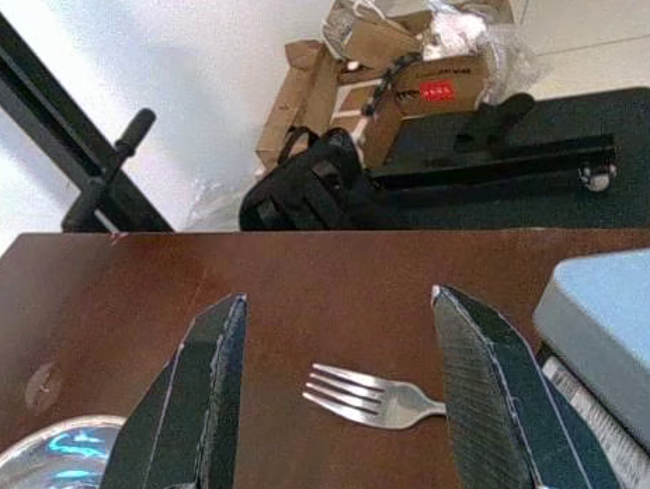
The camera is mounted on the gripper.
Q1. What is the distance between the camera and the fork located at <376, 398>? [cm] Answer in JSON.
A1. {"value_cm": 25.8}

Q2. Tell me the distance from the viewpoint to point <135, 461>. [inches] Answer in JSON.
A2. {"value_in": 2.7}

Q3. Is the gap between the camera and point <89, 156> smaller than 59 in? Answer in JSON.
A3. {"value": true}

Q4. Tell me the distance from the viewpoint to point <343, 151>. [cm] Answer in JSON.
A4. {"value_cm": 98.7}

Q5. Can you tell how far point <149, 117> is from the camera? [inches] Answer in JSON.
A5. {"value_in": 32.0}

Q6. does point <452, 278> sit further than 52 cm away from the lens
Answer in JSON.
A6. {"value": false}

